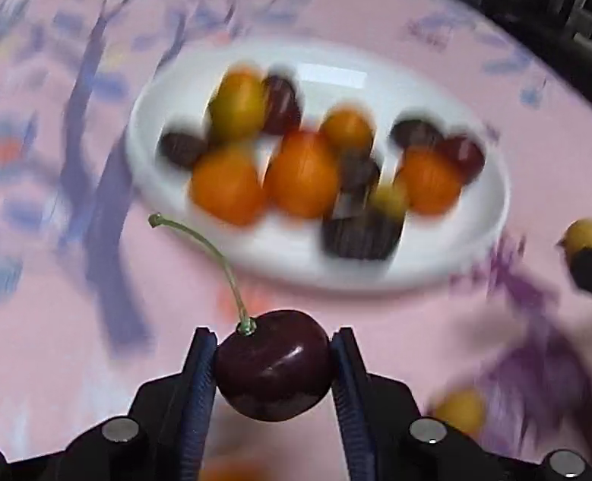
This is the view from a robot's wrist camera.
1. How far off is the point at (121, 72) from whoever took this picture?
34.6 cm, roughly.
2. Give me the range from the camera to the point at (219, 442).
Roughly 18.5 cm.
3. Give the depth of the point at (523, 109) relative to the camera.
43.7 cm or so.
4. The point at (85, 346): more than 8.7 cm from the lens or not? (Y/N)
Y
